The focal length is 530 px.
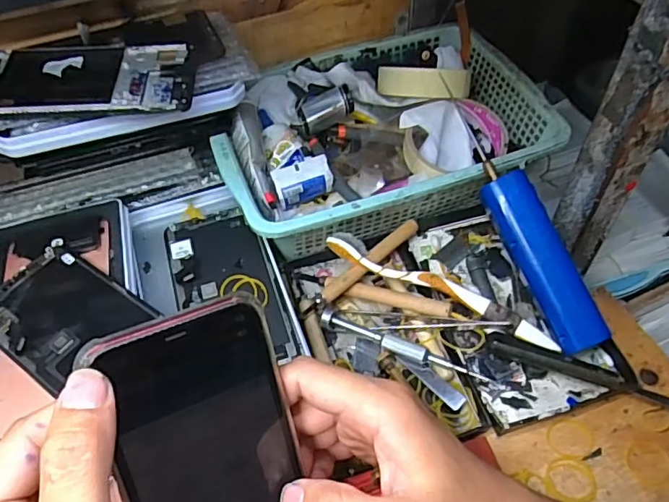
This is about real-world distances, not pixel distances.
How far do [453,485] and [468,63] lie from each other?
0.40m

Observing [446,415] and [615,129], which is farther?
[446,415]

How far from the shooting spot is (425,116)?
1.432 feet

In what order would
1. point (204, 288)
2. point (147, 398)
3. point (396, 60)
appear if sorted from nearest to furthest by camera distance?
point (147, 398) → point (204, 288) → point (396, 60)

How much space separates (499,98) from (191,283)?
1.030ft

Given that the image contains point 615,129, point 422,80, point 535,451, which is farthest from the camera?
point 422,80

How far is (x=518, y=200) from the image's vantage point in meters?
0.38

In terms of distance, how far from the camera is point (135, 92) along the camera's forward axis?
0.35 m

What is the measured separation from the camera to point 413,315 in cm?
39.7

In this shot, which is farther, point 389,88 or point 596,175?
point 389,88

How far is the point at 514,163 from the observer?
0.41 meters

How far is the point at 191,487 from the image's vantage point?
231 mm

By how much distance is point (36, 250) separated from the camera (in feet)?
1.24

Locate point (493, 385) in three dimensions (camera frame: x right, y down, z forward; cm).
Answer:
(11.0, 9.4, 37.0)

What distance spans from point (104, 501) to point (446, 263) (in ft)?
1.02

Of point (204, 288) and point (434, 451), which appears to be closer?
point (434, 451)

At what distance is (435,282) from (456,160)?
122mm

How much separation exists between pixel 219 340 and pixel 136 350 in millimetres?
33

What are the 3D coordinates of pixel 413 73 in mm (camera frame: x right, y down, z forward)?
(68, -152, 456)

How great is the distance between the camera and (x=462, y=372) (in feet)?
1.20

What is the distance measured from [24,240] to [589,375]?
400mm

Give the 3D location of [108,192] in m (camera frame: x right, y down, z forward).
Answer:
(-0.176, -0.045, 0.415)

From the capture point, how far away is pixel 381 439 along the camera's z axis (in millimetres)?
236
